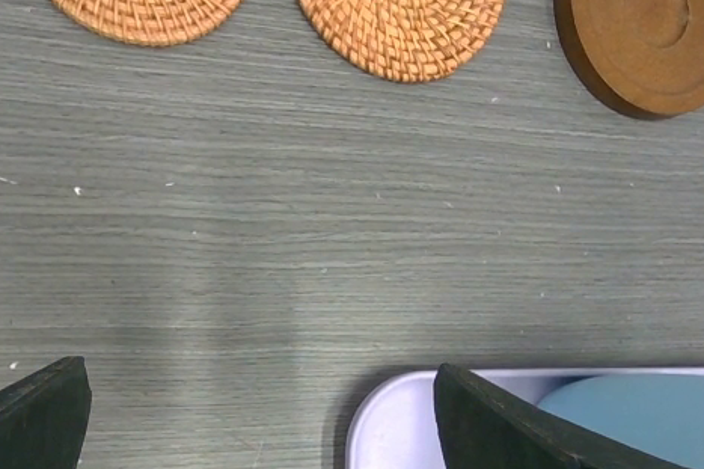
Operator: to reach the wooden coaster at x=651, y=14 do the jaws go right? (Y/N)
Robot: Y.
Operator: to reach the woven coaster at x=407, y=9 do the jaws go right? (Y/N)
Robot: Y.
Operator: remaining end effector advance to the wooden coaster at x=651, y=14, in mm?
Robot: 219 mm.
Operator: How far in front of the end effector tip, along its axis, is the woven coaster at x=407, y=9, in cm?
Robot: 18.7 cm.
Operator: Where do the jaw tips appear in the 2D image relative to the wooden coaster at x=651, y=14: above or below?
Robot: Below.
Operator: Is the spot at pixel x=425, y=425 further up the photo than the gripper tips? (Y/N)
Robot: N.
